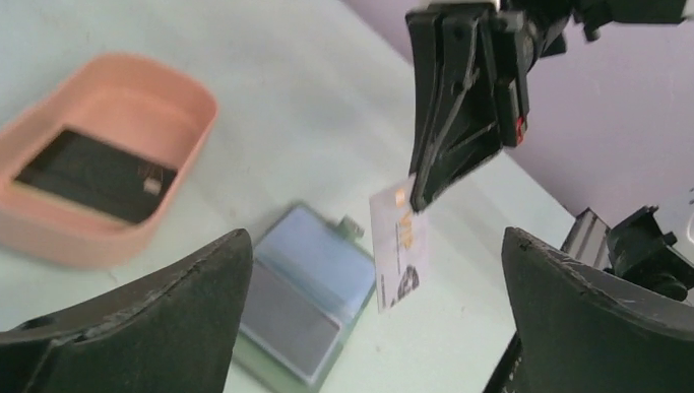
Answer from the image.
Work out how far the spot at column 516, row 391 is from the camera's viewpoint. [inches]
15.1 inches
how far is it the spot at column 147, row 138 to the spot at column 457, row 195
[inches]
14.5 inches
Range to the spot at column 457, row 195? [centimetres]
56.6 centimetres
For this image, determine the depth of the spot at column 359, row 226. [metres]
0.427 metres
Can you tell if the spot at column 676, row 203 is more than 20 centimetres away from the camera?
Yes
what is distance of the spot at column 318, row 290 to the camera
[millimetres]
349 millimetres
